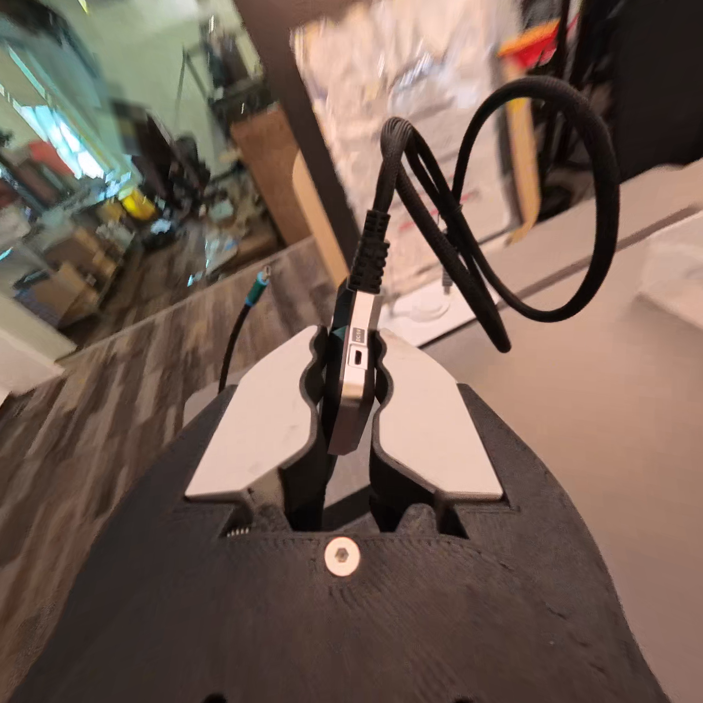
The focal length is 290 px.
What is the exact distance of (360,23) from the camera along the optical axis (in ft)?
1.081

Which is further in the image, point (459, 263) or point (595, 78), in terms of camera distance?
point (595, 78)

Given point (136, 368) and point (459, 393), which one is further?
point (136, 368)

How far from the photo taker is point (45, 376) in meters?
2.475

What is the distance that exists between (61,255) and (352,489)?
13.401 ft

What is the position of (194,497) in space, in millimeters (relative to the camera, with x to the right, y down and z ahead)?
(-34, 31, 63)

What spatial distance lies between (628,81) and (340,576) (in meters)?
1.185

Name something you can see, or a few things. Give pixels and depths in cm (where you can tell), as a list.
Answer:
- HDMI switch (355, 380): 10.9 cm
- green-ended HDMI cable (253, 291)

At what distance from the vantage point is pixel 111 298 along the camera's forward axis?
11.183 feet

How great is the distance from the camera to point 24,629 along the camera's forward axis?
3.738 ft

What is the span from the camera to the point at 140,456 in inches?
62.07

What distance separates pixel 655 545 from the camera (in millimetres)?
290

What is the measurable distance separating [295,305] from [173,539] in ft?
6.931

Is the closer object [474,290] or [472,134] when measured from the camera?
[474,290]

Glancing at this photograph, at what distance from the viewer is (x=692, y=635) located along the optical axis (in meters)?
0.249

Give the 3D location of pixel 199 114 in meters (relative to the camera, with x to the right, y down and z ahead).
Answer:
(-2.437, -3.798, 4.725)

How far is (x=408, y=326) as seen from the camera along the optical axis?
1.930 ft

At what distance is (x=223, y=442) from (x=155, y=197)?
642.8 cm
